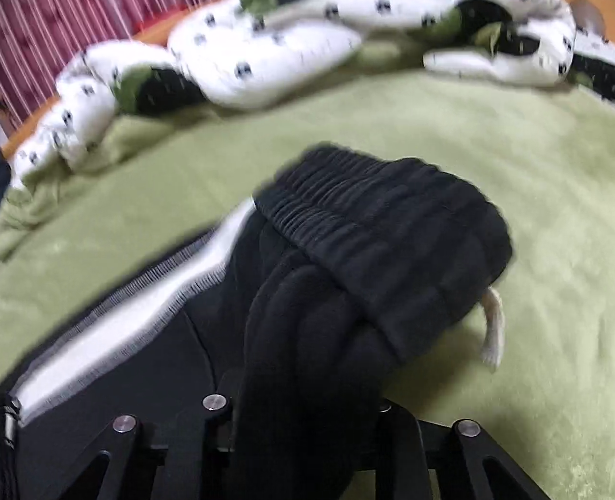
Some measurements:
Question: Taking depth into account, what's the distance between the point at x=488, y=373 and the point at x=248, y=247? I need it in cm. Round it.
Answer: ~14 cm

Question: How far is the point at x=387, y=93 from me, looking through this camera? I need it in cm. Round it.
Answer: ~38 cm

Question: How far is the point at x=488, y=373 from me, looking through this camera? I need it in cm. Round it.
Answer: ~12 cm

Question: At what distance from the camera does the point at x=345, y=141 appear? I need it in cm. Round it.
Answer: ~30 cm

Question: Depth reading at the point at x=64, y=138? I need it in cm. Round it.
Answer: ~42 cm

